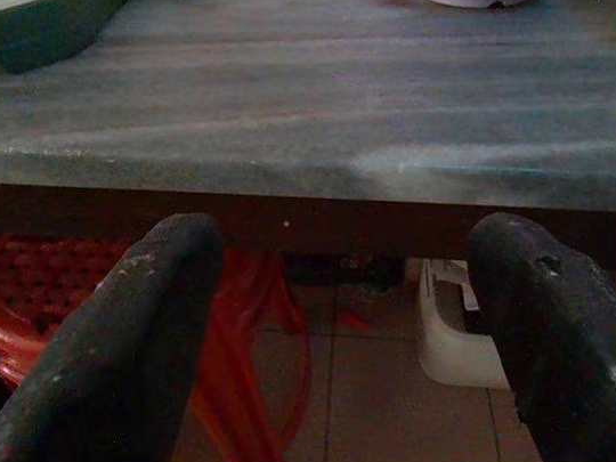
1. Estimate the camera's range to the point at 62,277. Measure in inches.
17.2
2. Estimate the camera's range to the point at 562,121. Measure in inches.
6.9
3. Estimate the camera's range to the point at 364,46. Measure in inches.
8.3
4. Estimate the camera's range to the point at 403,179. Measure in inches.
6.4
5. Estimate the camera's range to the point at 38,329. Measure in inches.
16.7
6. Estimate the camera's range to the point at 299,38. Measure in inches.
8.6
